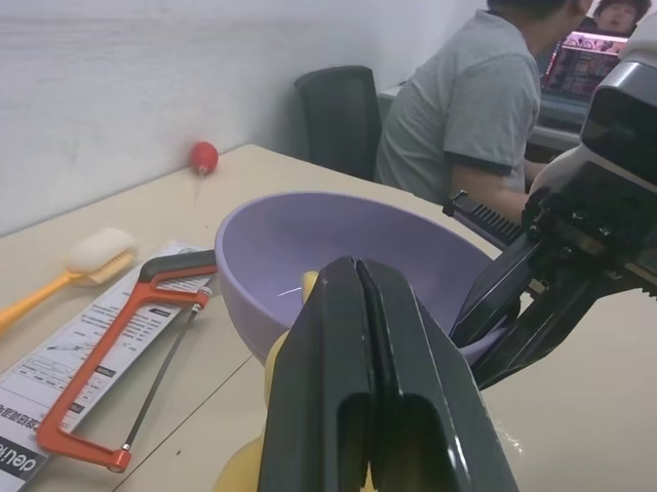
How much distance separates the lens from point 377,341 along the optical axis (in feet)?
0.215

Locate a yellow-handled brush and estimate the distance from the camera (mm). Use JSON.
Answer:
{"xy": [72, 269], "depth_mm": 436}

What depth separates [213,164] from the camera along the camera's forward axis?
29.01 inches

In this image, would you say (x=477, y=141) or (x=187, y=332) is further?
(x=477, y=141)

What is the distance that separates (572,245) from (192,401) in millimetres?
295

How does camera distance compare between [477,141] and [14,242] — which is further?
[477,141]

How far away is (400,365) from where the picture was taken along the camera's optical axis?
0.060 metres

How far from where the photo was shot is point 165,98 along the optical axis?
0.685 meters

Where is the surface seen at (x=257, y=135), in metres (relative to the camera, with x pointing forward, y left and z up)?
(0.887, 0.149, 0.244)

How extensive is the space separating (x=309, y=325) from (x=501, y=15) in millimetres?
1001

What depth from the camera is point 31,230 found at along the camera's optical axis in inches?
21.22

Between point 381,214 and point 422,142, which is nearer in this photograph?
point 381,214

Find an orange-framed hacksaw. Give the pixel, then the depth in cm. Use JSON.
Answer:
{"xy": [101, 350], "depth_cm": 34.8}

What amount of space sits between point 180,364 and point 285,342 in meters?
0.324

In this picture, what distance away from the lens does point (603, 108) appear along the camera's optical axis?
0.457 feet

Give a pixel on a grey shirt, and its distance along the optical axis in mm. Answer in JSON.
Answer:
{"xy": [467, 103], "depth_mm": 801}

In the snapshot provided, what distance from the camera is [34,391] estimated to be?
12.16 inches

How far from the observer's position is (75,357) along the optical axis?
0.343m

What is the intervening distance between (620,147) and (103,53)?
0.653 metres

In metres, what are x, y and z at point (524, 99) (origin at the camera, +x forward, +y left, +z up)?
(0.778, -0.385, 0.286)
